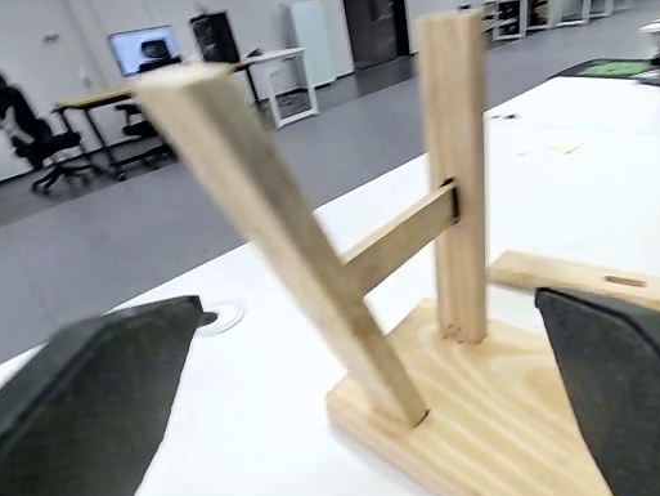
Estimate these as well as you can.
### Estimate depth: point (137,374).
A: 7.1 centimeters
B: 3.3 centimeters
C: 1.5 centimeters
A

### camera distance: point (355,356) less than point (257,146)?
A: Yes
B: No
B

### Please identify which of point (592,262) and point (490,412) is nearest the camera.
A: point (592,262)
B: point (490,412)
B

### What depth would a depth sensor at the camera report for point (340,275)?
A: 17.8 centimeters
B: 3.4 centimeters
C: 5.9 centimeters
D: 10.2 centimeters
A

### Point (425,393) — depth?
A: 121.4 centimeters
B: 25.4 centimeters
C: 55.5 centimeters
B

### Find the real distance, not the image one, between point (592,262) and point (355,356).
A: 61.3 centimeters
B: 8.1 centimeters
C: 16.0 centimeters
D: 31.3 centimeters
D

